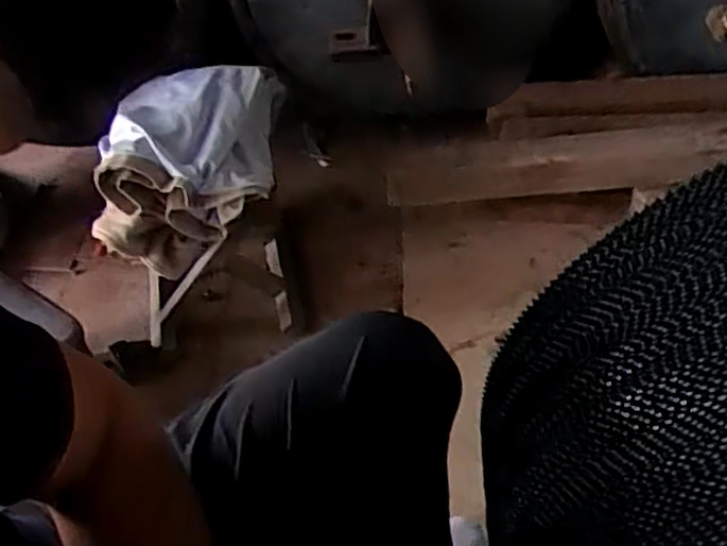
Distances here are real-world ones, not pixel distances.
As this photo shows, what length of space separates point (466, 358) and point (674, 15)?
72.8cm

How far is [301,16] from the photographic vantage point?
1.25 meters

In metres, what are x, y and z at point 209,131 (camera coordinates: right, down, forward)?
(-0.199, -0.183, 0.932)

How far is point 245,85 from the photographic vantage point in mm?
1035

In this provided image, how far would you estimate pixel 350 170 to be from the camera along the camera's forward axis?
1407 mm

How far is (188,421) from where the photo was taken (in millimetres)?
576

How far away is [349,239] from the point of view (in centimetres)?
133.1

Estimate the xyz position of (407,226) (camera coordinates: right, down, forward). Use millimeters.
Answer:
(80, -84, 1321)

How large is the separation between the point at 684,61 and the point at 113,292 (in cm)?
105.7

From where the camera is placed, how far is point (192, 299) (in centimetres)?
122.6

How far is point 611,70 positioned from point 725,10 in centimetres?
29.2

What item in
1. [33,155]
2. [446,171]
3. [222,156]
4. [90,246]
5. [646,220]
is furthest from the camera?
[33,155]

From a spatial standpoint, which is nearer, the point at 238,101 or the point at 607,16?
the point at 238,101

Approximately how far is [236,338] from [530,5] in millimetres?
816

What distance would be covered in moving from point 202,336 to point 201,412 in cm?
58.8

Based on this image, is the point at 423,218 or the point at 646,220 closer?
the point at 646,220

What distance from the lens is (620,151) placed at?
3.686ft

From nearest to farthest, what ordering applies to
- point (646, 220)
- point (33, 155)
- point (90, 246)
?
point (646, 220) < point (90, 246) < point (33, 155)

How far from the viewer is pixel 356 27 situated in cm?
121.1

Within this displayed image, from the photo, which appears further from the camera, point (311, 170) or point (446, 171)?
point (311, 170)

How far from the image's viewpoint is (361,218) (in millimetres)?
1347

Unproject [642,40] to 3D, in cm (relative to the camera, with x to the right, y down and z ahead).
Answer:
(51.9, -43.1, 134.3)

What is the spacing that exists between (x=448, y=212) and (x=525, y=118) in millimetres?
216
